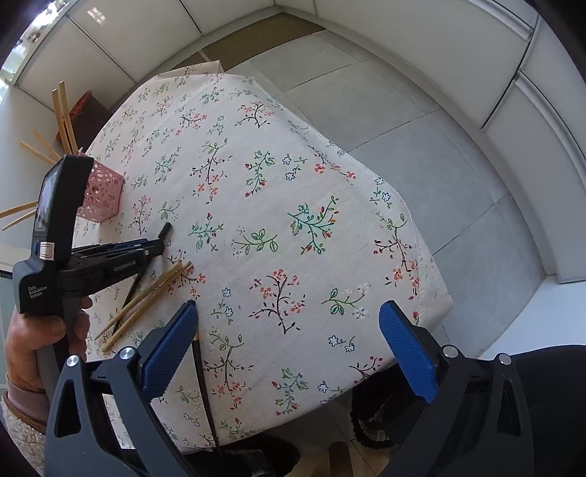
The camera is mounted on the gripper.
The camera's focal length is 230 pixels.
Let me know whether the surface at (164, 346) is farther from the camera than 5 cm. Return a boolean. Answer: True
Is the surface at (344, 364) more in the foreground than the surface at (395, 200)? Return a boolean. Answer: True
Which one is closer up, the surface at (216, 319) or the surface at (413, 352)? Answer: The surface at (413, 352).
How much is the distance from the surface at (413, 352) to the surface at (344, 364)? Answer: 11.6 cm.
I want to know how far the surface at (444, 81) is from the camera. Answer: 34.8 cm.
Could you estimate how far the surface at (144, 317) is from the camera? Answer: 22.6 cm.
How far from the surface at (395, 200) is the surface at (144, 317)? Answer: 31.7 cm.
